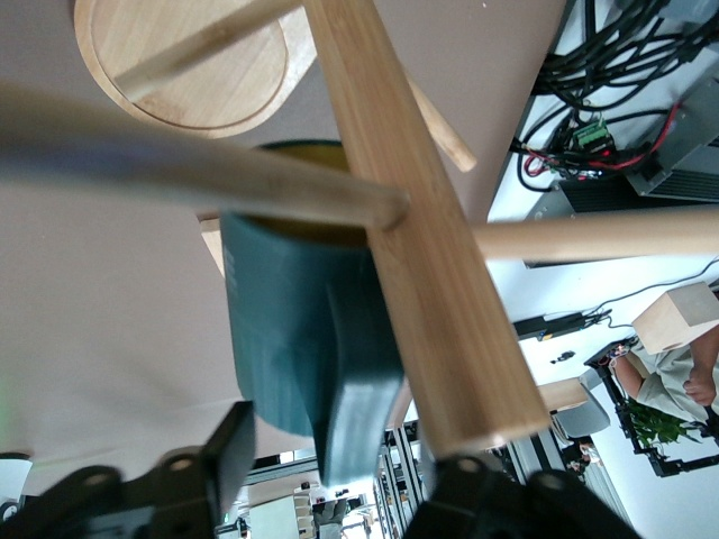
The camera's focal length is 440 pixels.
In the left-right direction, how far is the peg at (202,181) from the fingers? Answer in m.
left by 0.01 metres

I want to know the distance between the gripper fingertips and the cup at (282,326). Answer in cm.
6 centimetres

